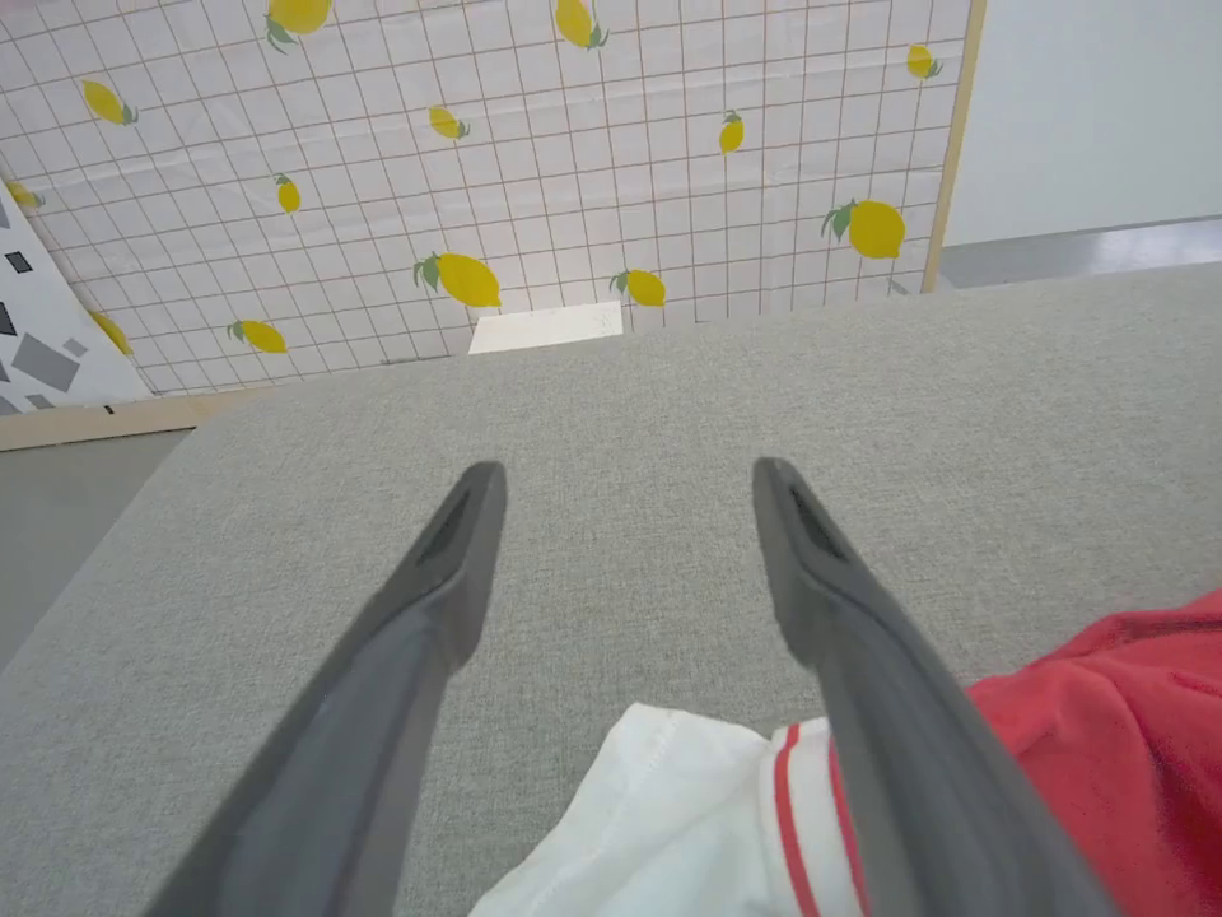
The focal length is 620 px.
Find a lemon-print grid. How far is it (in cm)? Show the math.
Position in the image: (504, 191)
Edges: (38, 197), (945, 197)
Apparent size = 945 - 38 = 907 px
Real size ≈ 123.8 cm
Distance from the camera = focal length * real size / apparent size = 620 * 123.8 / 907 = 84.6 cm
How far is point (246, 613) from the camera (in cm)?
27.2
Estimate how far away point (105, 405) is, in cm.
103.4
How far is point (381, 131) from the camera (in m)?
0.779
